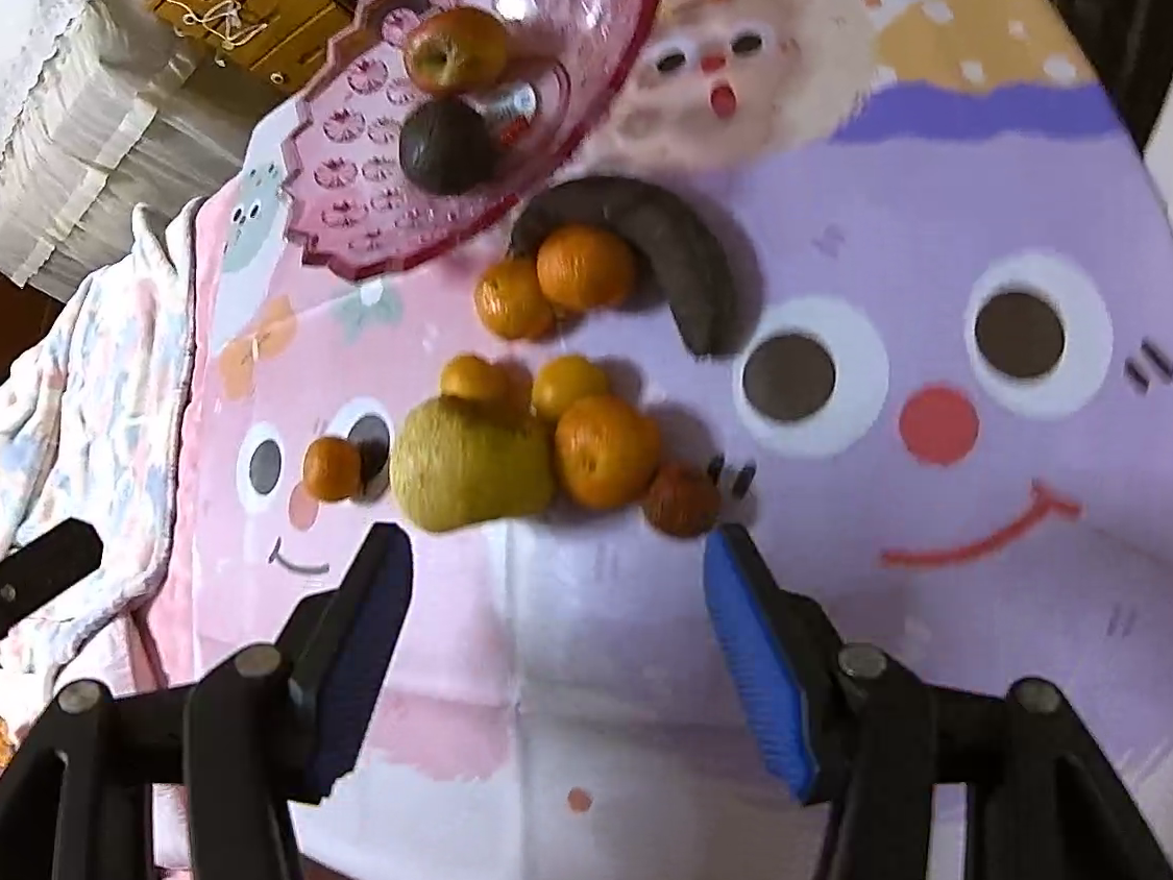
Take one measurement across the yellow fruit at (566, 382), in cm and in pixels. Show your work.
True size ~ 3.5 cm
Edge pixels: (530, 403), (598, 366)
Size in pixels = sqrt((598 - 530)**2 + (403 - 366)**2) = 77 px
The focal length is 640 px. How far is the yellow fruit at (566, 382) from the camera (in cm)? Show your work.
Depth = focal length * true size / size in pixels = 640 * 3.5 / 77 = 29.1 cm
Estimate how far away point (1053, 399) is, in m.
0.193
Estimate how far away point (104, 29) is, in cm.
108.8
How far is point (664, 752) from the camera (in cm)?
23.8
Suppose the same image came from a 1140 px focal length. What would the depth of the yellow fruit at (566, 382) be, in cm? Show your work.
Depth = focal length * true size / size in pixels = 1140 * 3.5 / 77 = 51.8 cm
